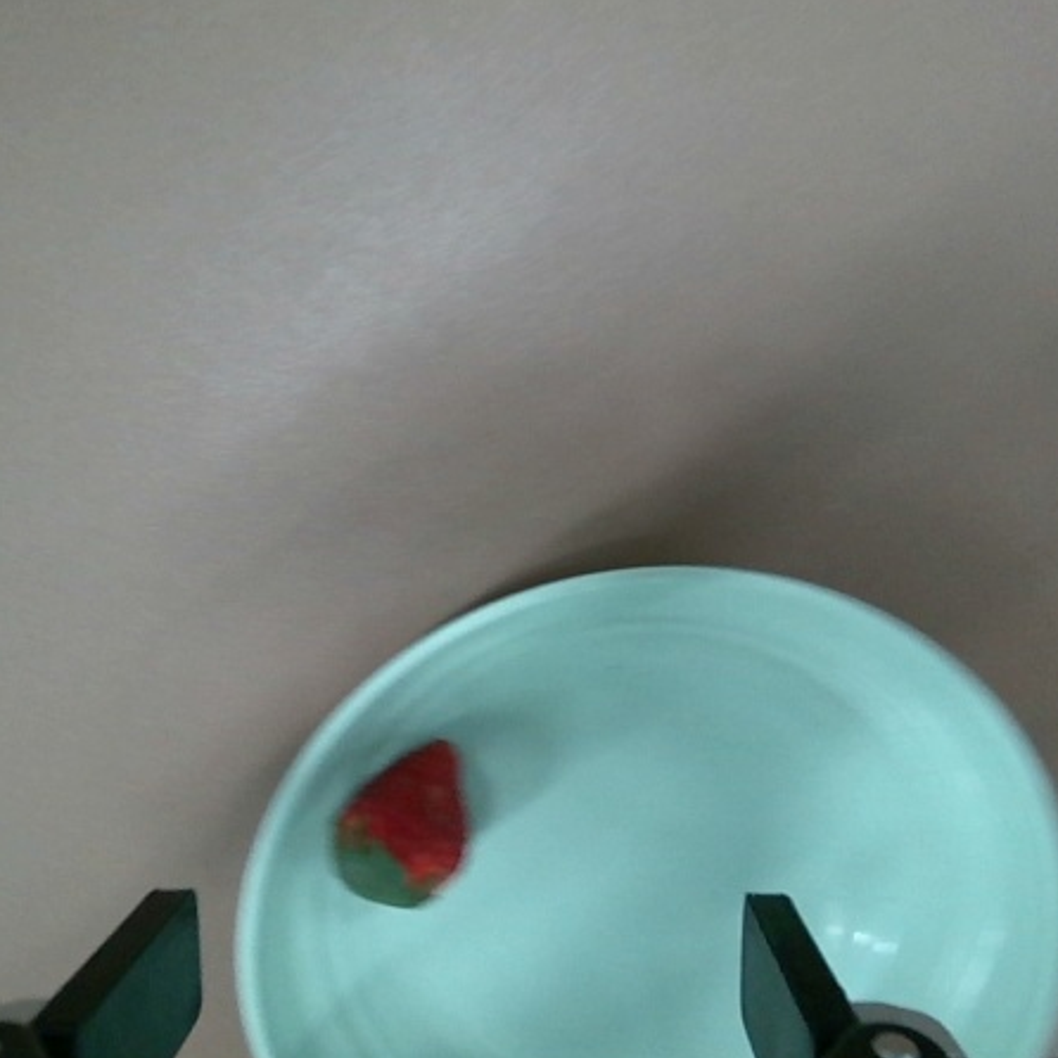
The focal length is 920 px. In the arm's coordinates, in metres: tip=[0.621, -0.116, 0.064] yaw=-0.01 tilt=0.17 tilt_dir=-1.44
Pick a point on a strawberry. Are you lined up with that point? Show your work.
Strawberry: pixel (399, 833)
Going straight down, the gripper lands at: (482, 753)
Offset right in the image ≈ -0.018 m
Offset up in the image ≈ -0.006 m
Image right, in the arm's axes = (cos(yaw), sin(yaw)) = (cos(-0.01), sin(-0.01)) = (1.000, -0.010)
Image up, in the arm's axes = (-sin(yaw), cos(yaw)) = (0.010, 1.000)
Move = offset right * image right + offset up * image up = -0.018 * (1.000, -0.010) + (-0.006) * (0.010, 1.000) = (-0.018, -0.006) m
Target = tip + move = (0.621, -0.116) + (-0.018, -0.006) = (0.603, -0.122) m
Length of the move = sqrt((-0.018)^2 + (-0.006)^2) = 0.019 m
Lined up (within 0.02 m)? 0.019 < 0.02, so yes
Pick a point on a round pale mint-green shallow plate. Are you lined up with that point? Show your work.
Round pale mint-green shallow plate: pixel (684, 738)
Going straight down, the gripper lands at: (482, 753)
Offset right in the image ≈ 0.050 m
Offset up in the image ≈ 0.002 m
Image right, in the arm's axes = (cos(yaw), sin(yaw)) = (cos(-0.01), sin(-0.01)) = (1.000, -0.010)
Image up, in the arm's axes = (-sin(yaw), cos(yaw)) = (0.010, 1.000)
Move = offset right * image right + offset up * image up = 0.050 * (1.000, -0.010) + 0.002 * (0.010, 1.000) = (0.050, 0.002) m
Target = tip + move = (0.621, -0.116) + (0.050, 0.002) = (0.671, -0.114) m
Length of the move = sqrt(0.050^2 + 0.002^2) = 0.050 m
Lined up (within 0.02 m)? 0.050 >= 0.02, so no
